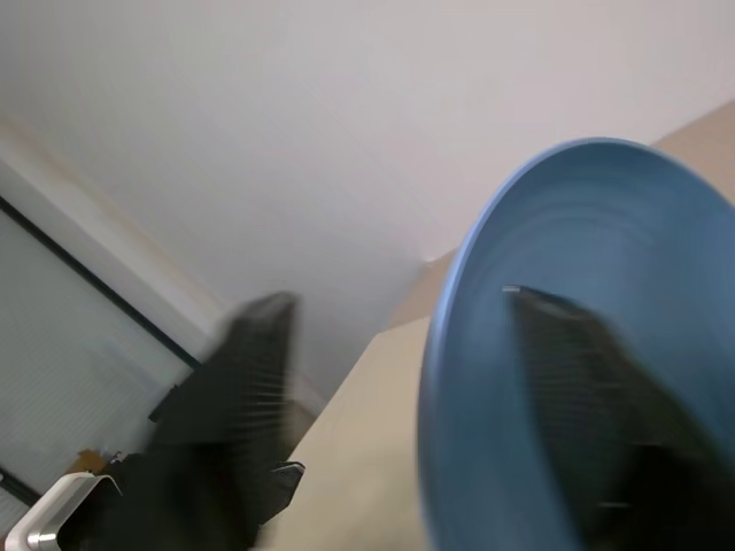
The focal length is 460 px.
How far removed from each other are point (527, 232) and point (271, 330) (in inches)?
3.66

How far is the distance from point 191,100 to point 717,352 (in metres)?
0.971

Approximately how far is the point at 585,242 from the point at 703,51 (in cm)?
47.0

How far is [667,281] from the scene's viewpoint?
0.558 feet

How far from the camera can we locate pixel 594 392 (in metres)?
0.072

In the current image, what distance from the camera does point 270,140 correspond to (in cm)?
88.2

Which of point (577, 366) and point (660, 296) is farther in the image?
point (660, 296)

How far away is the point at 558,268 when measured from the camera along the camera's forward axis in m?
0.150

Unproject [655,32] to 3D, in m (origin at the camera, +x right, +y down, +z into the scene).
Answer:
(0.311, -0.257, 0.473)

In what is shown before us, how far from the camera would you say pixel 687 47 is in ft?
1.538

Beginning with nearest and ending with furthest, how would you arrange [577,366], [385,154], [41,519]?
[577,366] < [41,519] < [385,154]

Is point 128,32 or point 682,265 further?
point 128,32

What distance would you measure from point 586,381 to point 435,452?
0.108 feet

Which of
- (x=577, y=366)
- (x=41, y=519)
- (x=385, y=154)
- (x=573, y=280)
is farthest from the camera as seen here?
(x=385, y=154)

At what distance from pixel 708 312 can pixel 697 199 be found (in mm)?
44

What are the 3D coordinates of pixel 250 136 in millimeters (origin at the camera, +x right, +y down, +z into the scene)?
(-221, -278, 903)

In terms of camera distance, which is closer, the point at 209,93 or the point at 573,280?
the point at 573,280

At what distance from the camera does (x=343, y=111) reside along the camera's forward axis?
760mm

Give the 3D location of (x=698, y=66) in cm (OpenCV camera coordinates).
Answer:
(35.8, -22.2, 47.5)

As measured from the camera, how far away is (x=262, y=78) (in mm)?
794

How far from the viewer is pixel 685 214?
16.9cm

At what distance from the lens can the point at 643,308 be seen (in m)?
0.166

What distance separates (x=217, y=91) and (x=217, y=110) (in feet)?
0.151
